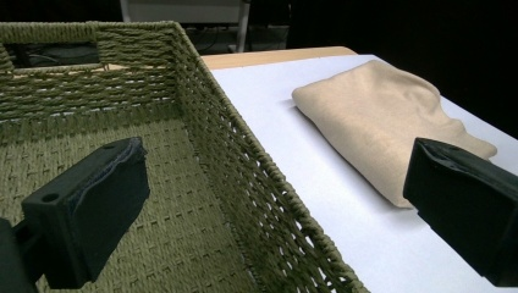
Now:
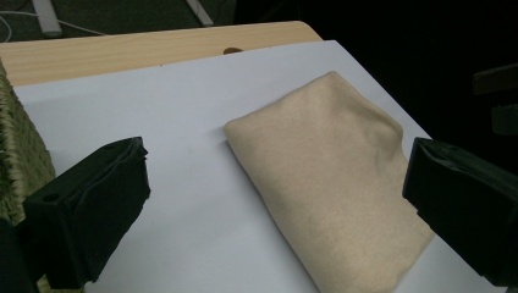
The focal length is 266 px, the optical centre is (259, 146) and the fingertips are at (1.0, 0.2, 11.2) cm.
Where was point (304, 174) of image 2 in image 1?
[357, 112]
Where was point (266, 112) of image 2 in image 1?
[323, 81]
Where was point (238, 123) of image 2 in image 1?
[303, 88]
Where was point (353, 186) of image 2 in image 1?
[399, 122]
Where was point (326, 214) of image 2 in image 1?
[378, 131]
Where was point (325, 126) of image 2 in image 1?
[371, 92]
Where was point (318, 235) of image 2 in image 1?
[373, 144]
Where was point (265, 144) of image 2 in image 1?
[325, 97]
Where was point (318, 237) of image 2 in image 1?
[373, 145]
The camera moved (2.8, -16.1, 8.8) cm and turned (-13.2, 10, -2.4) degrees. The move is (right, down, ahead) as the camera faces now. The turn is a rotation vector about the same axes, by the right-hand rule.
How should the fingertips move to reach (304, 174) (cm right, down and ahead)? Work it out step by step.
Match in image 1: (357, 112)
Lens distortion: small
Without the rotation = (357, 112) rotated by (13.2, -10, 2.4) degrees = (313, 53)
Parallax in y = 53 - 174 = -121 px
Pixels from centre = 53 - 146 = -93 px
Depth = (focal length * move down - pixels from centre * move ahead) / parallax = (266 * (-16.1) - (-93) * 8.8) / (-121) = (-4282.6 - (-818.4)) / (-121) = -3464.2 / (-121) = 28.6 cm
Right of the camera = (x - centre x) * depth / focal length = (304 - 259) * 28.6 / 266 = 4.8 cm
Down from the camera = (y - centre y) * depth / focal length = (174 - 146) * 28.6 / 266 = 3.0 cm
From the fingertips = (right, down, depth) - fingertips = (4.8, 3.0, 28.6) - (1.0, 0.2, 11.2) = (3.8, 2.8, 17.4) cm
Between the fingers? no
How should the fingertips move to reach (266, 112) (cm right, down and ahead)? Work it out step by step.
Match in image 1: (323, 81)
Lens distortion: small
Without the rotation = (323, 81) rotated by (13.2, -10, 2.4) degrees = (283, 16)
Parallax in y = 16 - 112 = -96 px
Pixels from centre = 16 - 146 = -130 px
Depth = (focal length * move down - pixels from centre * move ahead) / parallax = (266 * (-16.1) - (-130) * 8.8) / (-96) = (-4282.6 - (-1144)) / (-96) = -3138.6 / (-96) = 32.7 cm
Right of the camera = (x - centre x) * depth / focal length = (266 - 259) * 32.7 / 266 = 0.9 cm
Down from the camera = (y - centre y) * depth / focal length = (112 - 146) * 32.7 / 266 = -4.2 cm
From the fingertips = (right, down, depth) - fingertips = (0.9, -4.2, 32.7) - (1.0, 0.2, 11.2) = (-0.1, -4.4, 21.5) cm
Between the fingers? no
